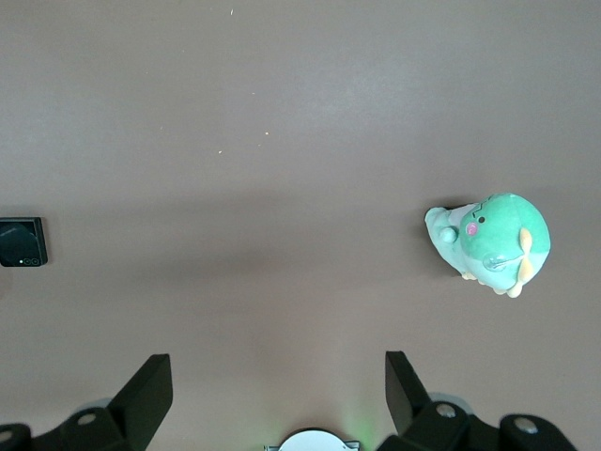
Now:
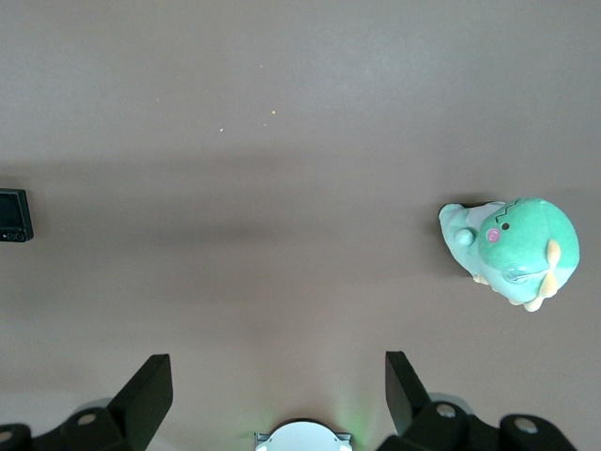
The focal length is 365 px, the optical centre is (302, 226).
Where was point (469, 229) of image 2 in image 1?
[451, 227]
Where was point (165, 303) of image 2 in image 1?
[173, 318]
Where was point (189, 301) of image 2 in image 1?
[195, 315]
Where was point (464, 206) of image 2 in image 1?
[446, 208]
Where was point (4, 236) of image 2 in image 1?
[20, 261]
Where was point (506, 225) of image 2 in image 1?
[482, 219]
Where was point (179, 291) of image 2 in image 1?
[186, 306]
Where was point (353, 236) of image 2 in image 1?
[347, 243]
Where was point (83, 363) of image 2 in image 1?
[94, 383]
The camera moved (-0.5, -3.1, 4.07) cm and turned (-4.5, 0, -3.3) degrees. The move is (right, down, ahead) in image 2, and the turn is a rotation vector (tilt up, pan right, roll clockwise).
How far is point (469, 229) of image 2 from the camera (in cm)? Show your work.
In image 1: (451, 227)
Lens distortion: small
Without the rotation = (451, 227) rotated by (4.5, 0, 3.3) degrees = (452, 207)
Parallax in y = 207 - 229 = -22 px
Pixels from centre = 207 - 226 = -19 px
Depth = (focal length * move down - pixels from centre * move ahead) / parallax = (365 * (-3.1) - (-19) * 4.07) / (-22) = (-1131.5 - (-77.33)) / (-22) = -1054.17 / (-22) = 47.9 cm
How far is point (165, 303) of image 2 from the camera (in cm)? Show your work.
In image 1: (173, 318)
Lens distortion: small
Without the rotation = (173, 318) rotated by (4.5, 0, 3.3) degrees = (171, 281)
Parallax in y = 281 - 303 = -22 px
Pixels from centre = 281 - 226 = 55 px
Depth = (focal length * move down - pixels from centre * move ahead) / parallax = (365 * (-3.1) - 55 * 4.07) / (-22) = (-1131.5 - 223.85) / (-22) = -1355.35 / (-22) = 61.6 cm
